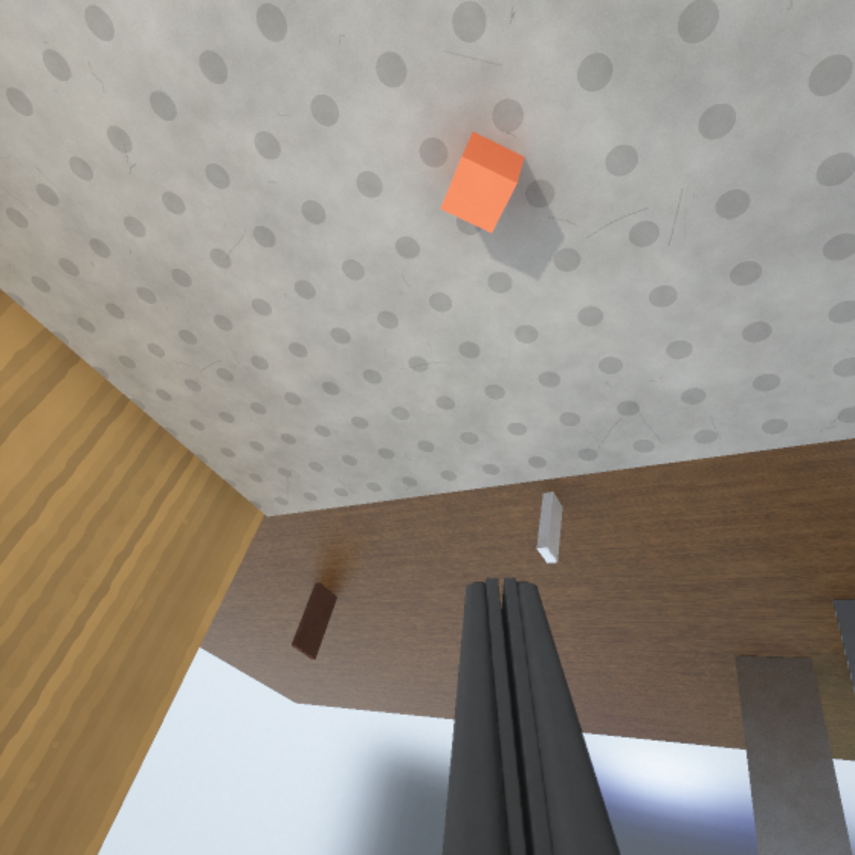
Operator: To grab pixel <739, 35>, do I steer left or right?
Robot: Right
Operator: Must the end effector translate rightward to align with pixel <412, 51>? Reply YES or NO.
Robot: NO
Operator: Q: how far are the fingertips from the cube at <483, 182>? Answer in centimetres.
Robot: About 27.8 cm
Operator: How far to go forward till I'm level with pixel <554, 116>? Answer in centimetres.
Robot: About 29.8 cm
